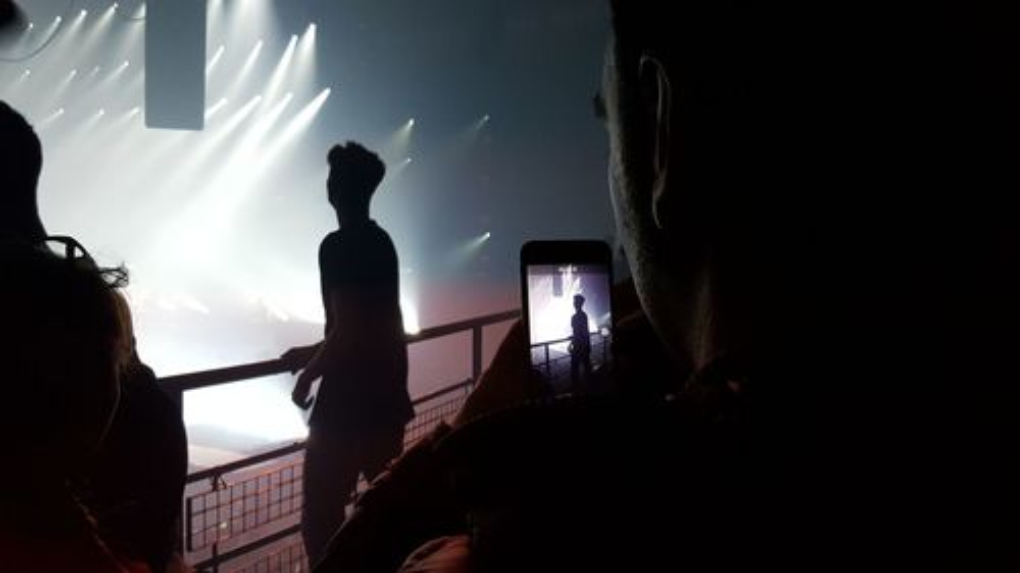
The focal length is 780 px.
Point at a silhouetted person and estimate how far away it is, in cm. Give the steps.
Pixel: (353, 351)
Edges: (313, 559), (366, 151)
Size in the image = sqrt((366 - 313)^2 + (559 - 151)^2) = 411 px
True size: about 135.0 cm
Depth = focal length * true size / size in the image = 780 * 135.0 / 411 = 256.2 cm
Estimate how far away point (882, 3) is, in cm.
85.4
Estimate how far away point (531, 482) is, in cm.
82.8
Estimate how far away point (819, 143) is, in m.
0.86
